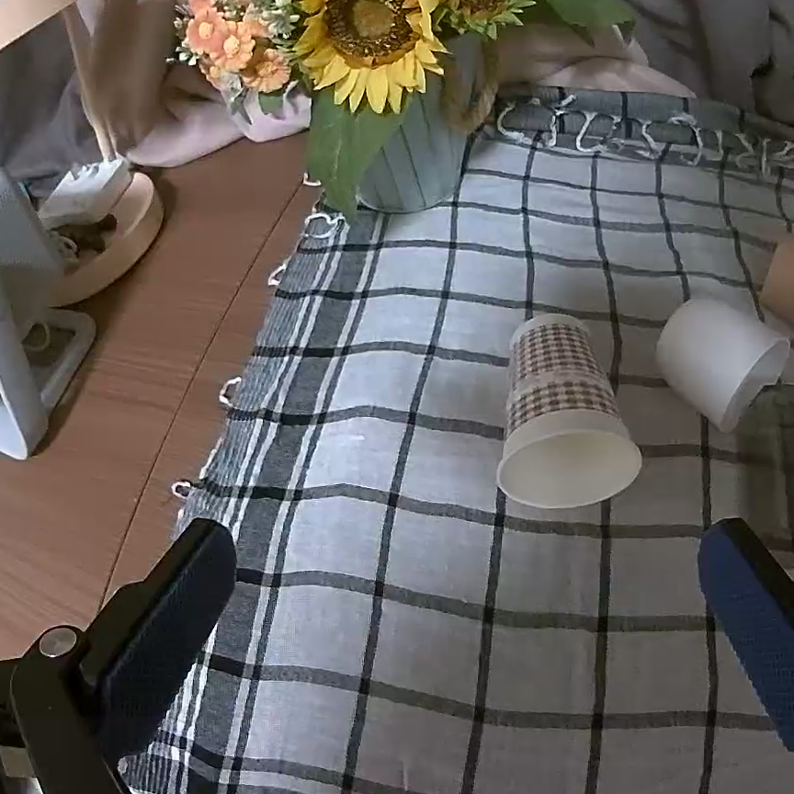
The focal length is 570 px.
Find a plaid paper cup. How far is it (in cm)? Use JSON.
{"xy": [563, 415], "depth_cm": 26.6}
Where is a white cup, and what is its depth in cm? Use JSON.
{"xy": [720, 362], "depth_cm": 29.2}
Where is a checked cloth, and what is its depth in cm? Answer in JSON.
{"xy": [474, 659], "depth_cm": 25.8}
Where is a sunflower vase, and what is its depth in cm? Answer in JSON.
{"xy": [405, 153], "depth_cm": 41.4}
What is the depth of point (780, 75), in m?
0.434
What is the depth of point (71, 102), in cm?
55.2
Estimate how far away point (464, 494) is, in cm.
31.5
